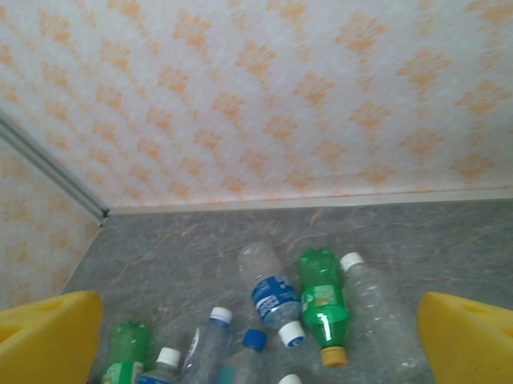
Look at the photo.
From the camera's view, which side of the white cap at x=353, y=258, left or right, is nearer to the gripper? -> Left
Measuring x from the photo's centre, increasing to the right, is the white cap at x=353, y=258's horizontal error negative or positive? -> Positive
